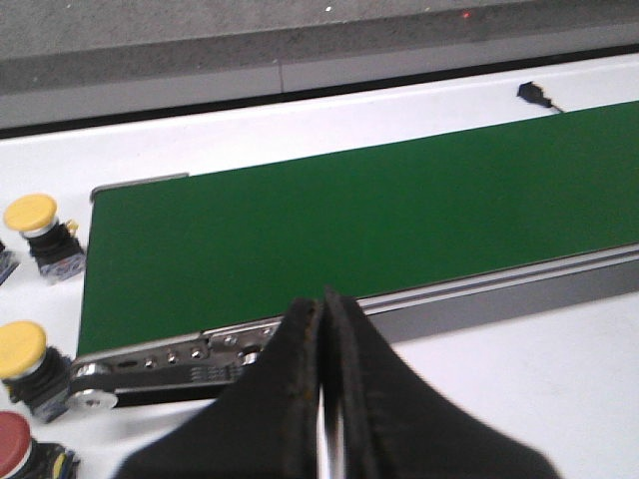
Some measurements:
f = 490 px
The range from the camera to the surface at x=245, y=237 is 36.2 cm.
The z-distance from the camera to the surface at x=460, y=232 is 35.8 cm.
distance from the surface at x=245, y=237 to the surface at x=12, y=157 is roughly 33.8 cm
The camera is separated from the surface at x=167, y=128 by 56.7 cm.
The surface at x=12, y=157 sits 53.6 cm from the camera.
